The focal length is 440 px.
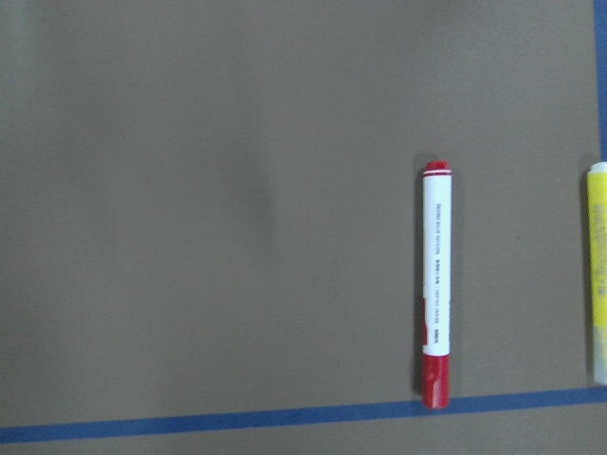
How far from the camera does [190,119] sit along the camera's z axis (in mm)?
266

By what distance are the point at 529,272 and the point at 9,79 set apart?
0.338m

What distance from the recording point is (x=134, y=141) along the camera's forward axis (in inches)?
10.42

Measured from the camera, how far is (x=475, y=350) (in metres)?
0.274

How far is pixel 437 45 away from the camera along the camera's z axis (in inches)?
10.64

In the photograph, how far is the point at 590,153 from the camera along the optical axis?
27.4cm

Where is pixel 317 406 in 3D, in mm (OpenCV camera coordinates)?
(8, 109, 270)

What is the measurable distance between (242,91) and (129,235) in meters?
0.111

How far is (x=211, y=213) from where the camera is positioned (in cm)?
26.7

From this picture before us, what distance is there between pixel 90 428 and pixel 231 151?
0.621 ft

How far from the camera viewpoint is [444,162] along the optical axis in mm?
261

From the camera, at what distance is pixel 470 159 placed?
27.2cm

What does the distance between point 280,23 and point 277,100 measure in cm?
4.6

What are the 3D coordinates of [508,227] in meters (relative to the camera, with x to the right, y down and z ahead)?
(0.128, -0.001, 0.274)

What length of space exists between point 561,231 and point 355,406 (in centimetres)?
16.8

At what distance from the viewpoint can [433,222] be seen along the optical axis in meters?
0.259

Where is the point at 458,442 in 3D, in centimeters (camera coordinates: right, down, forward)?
(9.6, 13.3, 27.3)
